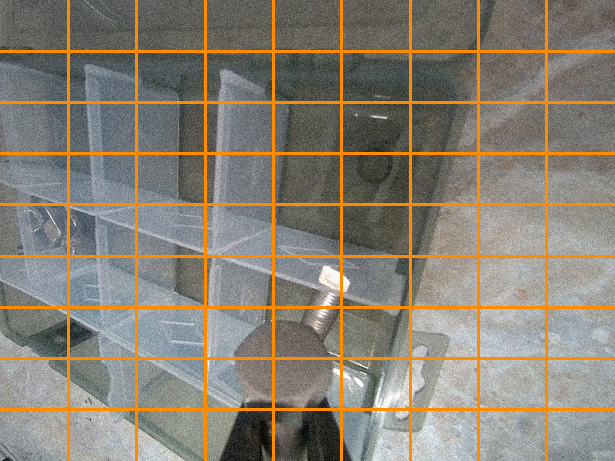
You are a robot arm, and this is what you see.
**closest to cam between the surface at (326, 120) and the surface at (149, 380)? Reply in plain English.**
Looks like the surface at (326, 120).

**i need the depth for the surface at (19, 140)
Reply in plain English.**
Around 15.9 cm.

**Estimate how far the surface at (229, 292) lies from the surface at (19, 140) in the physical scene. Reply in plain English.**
Looks like 15.3 cm.

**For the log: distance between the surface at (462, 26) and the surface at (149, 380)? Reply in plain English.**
My estimate is 25.5 cm.

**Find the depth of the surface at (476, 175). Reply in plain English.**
13.2 cm or so.

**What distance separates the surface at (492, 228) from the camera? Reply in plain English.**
Roughly 13.3 cm.

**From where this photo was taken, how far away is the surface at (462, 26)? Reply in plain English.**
Its depth is about 12.4 cm.

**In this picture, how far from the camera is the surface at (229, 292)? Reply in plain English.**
Depth: 13.2 cm.

